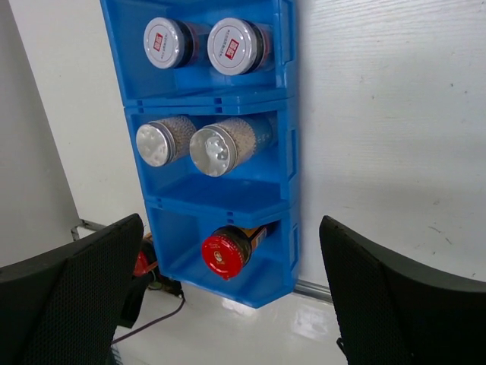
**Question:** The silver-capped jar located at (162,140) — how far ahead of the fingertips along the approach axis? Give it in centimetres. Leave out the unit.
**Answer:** 19.3

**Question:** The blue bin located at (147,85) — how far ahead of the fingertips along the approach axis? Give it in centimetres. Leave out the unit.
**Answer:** 32.5

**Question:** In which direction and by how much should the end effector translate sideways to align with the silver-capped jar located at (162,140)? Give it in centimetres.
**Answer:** left 9.4

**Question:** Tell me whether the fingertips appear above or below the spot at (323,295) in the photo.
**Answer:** above

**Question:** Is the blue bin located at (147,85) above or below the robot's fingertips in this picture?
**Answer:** above

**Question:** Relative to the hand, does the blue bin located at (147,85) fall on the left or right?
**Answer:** left

